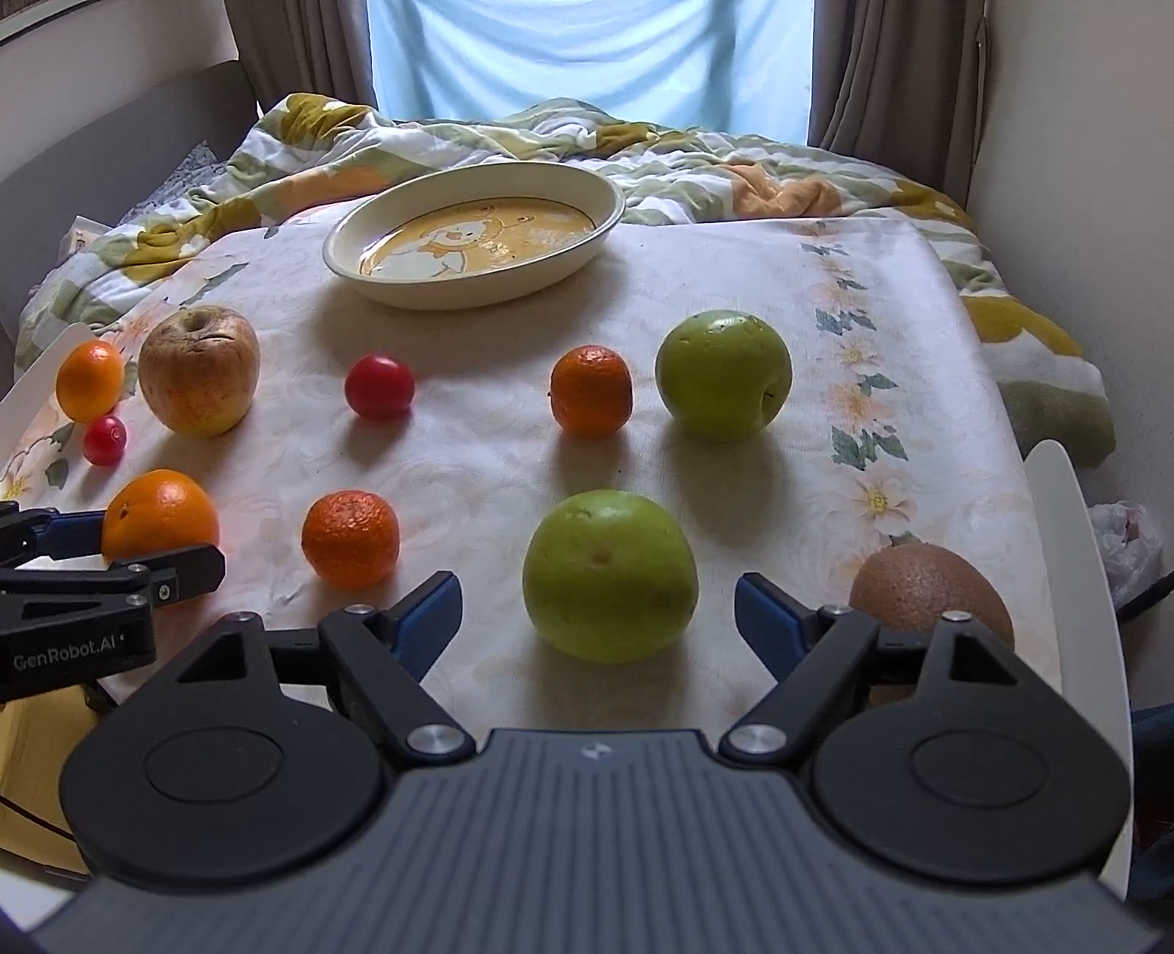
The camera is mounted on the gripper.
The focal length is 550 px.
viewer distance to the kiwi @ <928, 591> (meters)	0.134
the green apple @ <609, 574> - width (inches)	1.9
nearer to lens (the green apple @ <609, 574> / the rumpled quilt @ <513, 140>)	green apple
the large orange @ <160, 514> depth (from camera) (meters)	0.153
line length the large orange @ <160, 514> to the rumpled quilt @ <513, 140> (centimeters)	104.7
